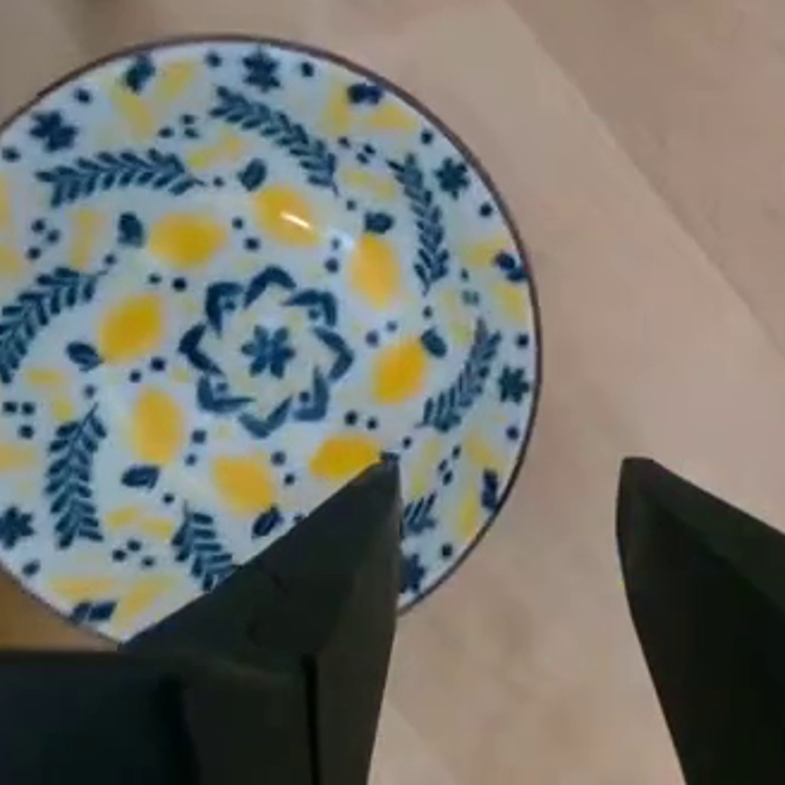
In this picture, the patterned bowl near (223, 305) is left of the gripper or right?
left
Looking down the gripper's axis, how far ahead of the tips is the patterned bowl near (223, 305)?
8.8 cm
